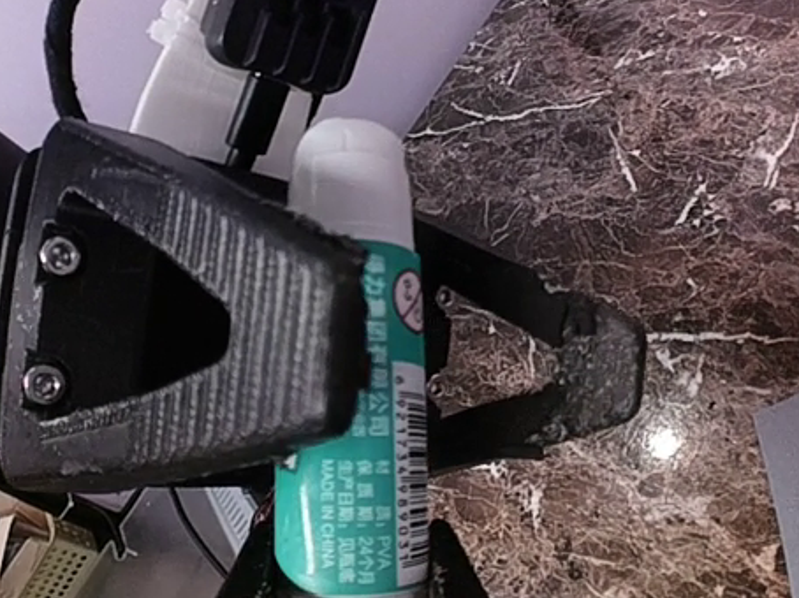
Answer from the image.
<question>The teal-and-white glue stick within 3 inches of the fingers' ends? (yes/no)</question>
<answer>Yes</answer>
